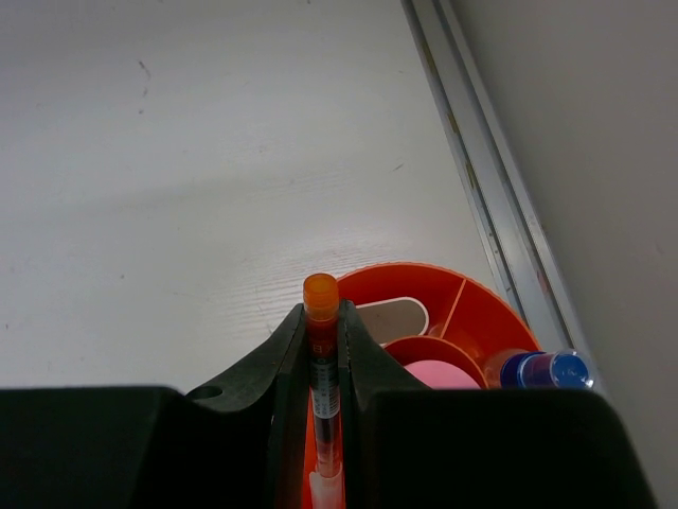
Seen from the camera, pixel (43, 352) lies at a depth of 298 mm.
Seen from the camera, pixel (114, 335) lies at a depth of 304 mm.
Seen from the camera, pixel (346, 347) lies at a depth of 101 mm.
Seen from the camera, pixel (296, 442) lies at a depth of 93 mm.
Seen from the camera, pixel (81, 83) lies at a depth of 380 mm.
